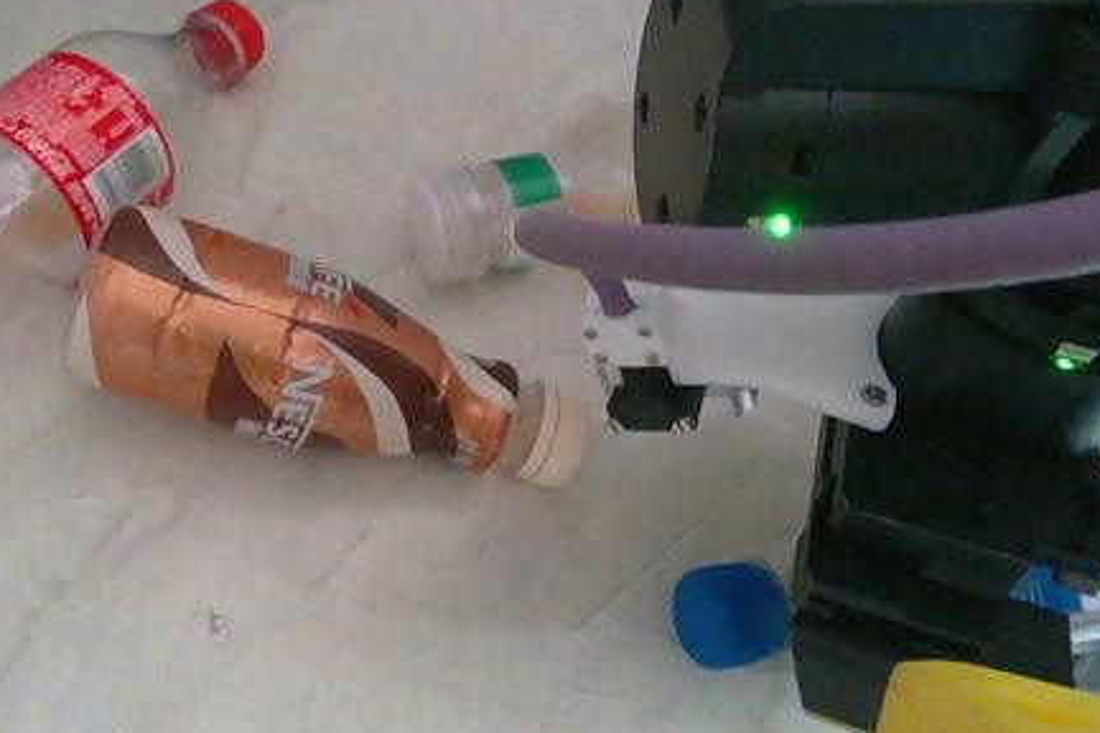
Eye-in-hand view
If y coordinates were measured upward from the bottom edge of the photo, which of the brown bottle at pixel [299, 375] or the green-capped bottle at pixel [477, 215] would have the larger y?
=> The green-capped bottle.
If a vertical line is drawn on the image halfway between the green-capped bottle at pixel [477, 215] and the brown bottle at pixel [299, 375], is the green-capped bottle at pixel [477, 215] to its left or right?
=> Right.
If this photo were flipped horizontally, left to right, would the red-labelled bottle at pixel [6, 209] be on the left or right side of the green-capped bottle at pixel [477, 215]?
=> Right.
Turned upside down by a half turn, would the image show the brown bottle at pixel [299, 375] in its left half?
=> No.
